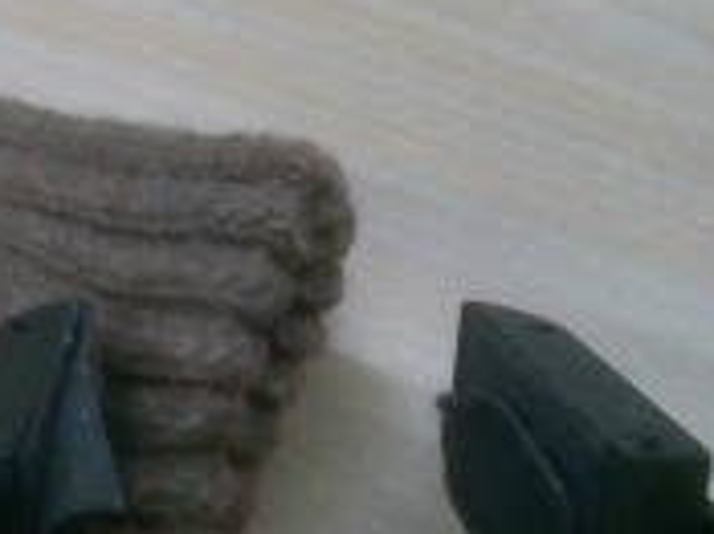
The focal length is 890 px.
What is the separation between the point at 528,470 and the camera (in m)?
0.08

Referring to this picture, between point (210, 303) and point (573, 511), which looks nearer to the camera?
point (573, 511)

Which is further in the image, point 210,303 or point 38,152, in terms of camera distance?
point 38,152

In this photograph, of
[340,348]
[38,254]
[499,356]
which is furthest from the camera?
[340,348]

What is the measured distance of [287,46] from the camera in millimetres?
161

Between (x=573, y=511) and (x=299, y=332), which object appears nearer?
(x=573, y=511)

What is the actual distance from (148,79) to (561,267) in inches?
3.15

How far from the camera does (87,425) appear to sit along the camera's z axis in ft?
0.27

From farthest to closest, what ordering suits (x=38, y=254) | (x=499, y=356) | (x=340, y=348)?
(x=340, y=348), (x=38, y=254), (x=499, y=356)

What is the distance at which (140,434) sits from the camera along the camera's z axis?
0.303ft

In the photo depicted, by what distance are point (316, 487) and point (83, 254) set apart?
0.163ft

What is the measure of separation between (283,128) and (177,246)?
0.06 meters

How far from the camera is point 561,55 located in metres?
0.15

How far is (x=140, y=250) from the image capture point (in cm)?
10.7

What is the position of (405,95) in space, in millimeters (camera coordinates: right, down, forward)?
(7, -29, 154)

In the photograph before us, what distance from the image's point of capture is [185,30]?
0.17 meters

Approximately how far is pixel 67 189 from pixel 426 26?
72 millimetres

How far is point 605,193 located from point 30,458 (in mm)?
101

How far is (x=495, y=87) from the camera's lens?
152 mm

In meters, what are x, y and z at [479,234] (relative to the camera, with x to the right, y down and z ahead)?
(0.018, -0.005, 0.144)

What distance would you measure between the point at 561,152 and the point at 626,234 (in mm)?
16

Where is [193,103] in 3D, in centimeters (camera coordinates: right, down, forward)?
(-3.0, -2.9, 15.9)

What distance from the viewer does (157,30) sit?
0.545 ft
